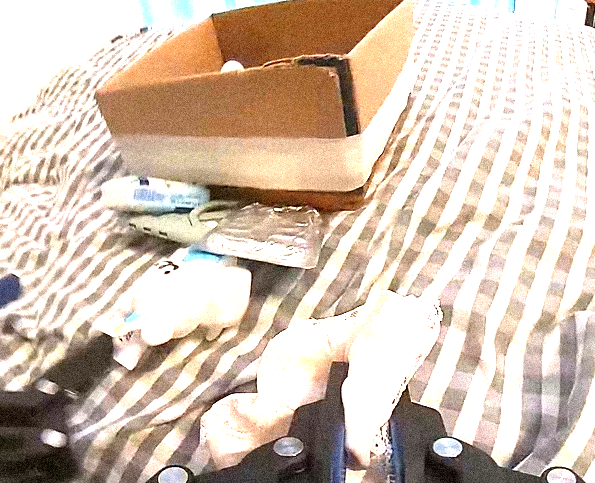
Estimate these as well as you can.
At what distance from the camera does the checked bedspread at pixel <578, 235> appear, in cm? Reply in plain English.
The camera is 16.7 cm from the checked bedspread at pixel <578, 235>.
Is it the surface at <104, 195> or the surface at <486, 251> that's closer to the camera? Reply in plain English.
That's the surface at <486, 251>.
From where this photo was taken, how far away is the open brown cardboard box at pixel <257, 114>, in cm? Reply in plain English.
Depth: 21.1 cm.
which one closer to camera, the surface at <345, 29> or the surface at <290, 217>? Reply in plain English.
I'd say the surface at <290, 217>.
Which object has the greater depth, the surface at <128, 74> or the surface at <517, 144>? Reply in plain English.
The surface at <128, 74> is further.
